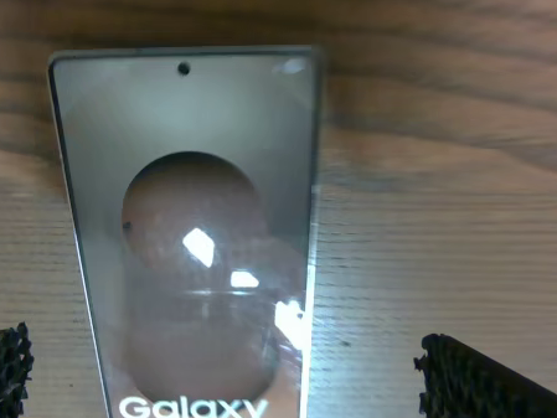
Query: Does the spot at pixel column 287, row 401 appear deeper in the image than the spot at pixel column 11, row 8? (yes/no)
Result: yes
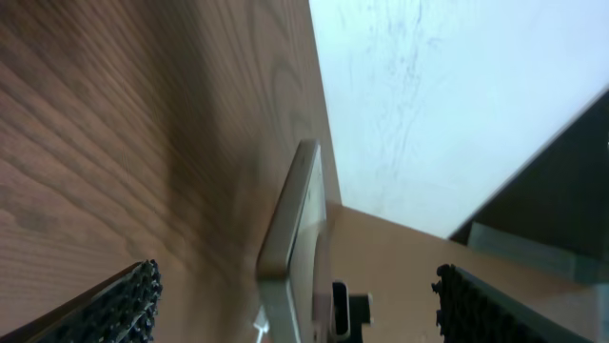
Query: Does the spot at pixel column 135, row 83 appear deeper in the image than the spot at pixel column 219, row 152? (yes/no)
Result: no
